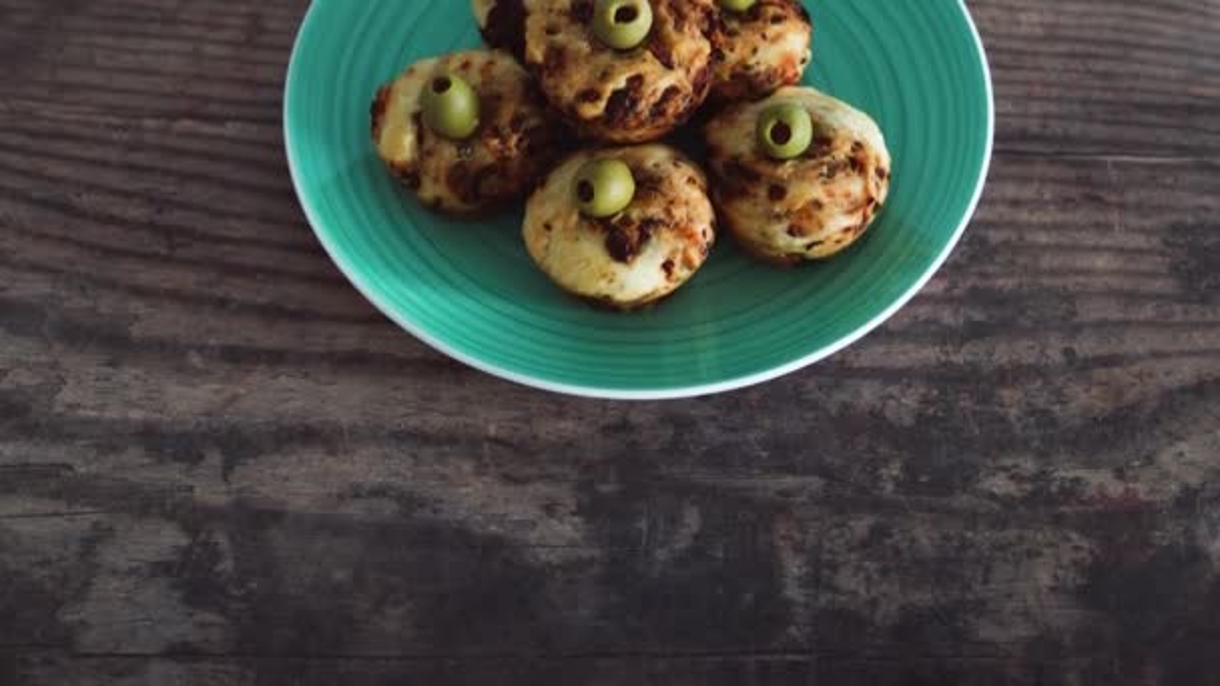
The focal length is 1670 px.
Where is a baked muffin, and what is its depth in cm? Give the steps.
Location: (621, 225)
Endpoints: (524, 237), (713, 213)
Apparent size = √((713 − 524)² + (237 − 213)²) = 191 px
Real size ≈ 6.7 cm
Depth = focal length × real size ÷ apparent size = 1670 × 6.7 ÷ 191 = 58.6 cm
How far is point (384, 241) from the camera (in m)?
0.622
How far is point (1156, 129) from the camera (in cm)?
71.5
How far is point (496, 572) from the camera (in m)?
0.610
